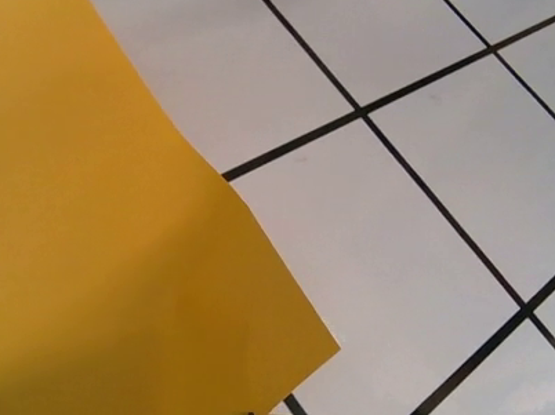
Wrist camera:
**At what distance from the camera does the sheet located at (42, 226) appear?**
Around 15.8 cm

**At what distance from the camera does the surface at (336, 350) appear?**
Around 17.1 cm

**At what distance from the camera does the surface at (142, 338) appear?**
Around 15.3 cm

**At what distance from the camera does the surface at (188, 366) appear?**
Around 15.4 cm

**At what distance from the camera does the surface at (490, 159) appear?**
Around 24.3 cm

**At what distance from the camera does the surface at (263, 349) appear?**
Around 16.3 cm

